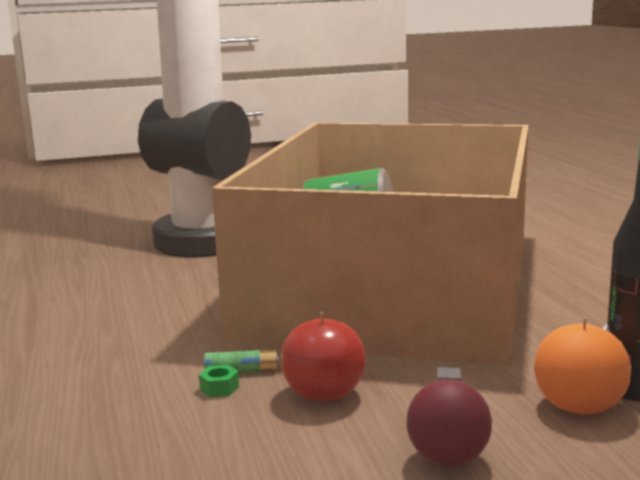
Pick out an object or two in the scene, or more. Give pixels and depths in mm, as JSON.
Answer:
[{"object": "nut", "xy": [219, 381], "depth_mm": 795}, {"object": "battery", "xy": [244, 360], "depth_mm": 836}]

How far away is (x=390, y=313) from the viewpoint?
0.86 meters

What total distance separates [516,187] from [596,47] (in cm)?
363.8

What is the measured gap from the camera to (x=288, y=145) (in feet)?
3.59

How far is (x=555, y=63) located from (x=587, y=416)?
3.00 metres

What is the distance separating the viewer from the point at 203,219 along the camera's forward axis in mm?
1215

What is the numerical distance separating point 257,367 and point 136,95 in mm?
1141

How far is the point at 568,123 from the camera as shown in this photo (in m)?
2.15

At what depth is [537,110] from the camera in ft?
7.75

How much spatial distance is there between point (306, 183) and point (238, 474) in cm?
52.1

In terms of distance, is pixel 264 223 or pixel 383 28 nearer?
pixel 264 223

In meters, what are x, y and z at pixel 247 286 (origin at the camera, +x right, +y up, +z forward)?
(-0.075, -0.048, 0.889)

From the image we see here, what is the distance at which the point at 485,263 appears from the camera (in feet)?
2.68

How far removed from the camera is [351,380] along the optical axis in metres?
0.76

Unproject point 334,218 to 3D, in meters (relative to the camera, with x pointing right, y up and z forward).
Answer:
(0.014, 0.021, 0.843)

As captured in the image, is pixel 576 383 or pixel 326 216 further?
pixel 326 216

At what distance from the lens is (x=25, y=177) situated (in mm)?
1738

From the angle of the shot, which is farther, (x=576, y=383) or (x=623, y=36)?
(x=623, y=36)
